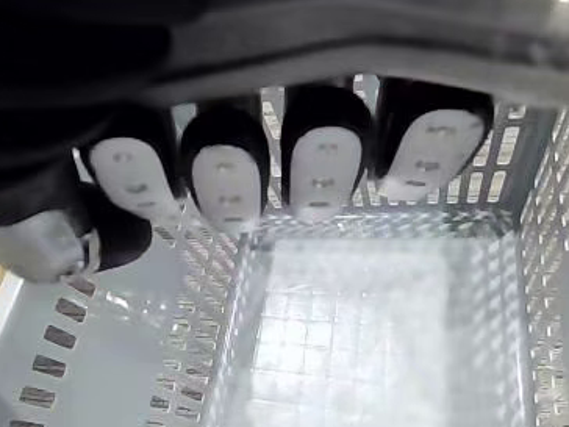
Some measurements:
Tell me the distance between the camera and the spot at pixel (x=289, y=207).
0.107 m
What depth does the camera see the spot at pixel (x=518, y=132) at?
0.302 m
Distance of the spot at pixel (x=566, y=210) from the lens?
0.259 m
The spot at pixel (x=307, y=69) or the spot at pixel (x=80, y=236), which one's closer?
the spot at pixel (x=307, y=69)
